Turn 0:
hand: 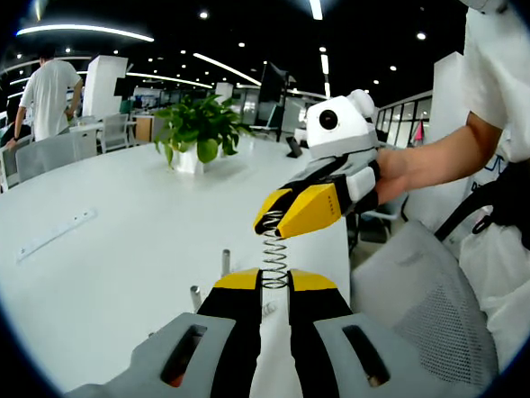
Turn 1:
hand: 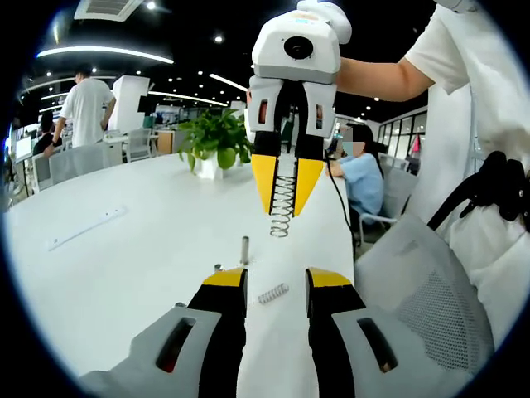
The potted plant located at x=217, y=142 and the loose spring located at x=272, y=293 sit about 0.538 m from each other.
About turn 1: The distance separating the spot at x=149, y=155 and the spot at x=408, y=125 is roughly 6.026 m.
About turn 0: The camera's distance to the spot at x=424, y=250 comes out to 0.200 m.
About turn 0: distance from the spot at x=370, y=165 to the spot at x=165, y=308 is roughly 0.300 m
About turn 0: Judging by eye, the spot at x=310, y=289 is 0.085 m from the camera.
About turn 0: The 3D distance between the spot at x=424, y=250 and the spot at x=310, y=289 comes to 0.243 m.
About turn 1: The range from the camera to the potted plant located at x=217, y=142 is 0.601 m.
